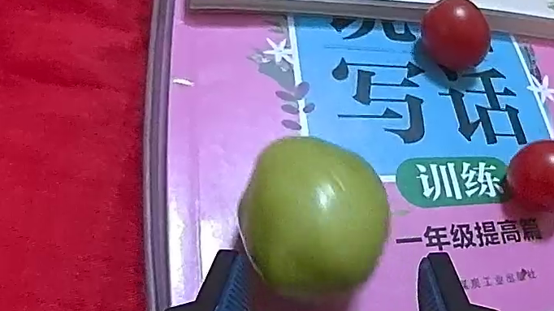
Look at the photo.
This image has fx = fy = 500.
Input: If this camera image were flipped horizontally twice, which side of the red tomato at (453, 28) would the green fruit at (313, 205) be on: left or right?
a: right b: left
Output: b
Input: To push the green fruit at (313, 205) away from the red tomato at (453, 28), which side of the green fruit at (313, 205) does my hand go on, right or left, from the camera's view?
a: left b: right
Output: b
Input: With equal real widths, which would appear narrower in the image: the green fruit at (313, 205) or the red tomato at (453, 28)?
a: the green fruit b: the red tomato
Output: b
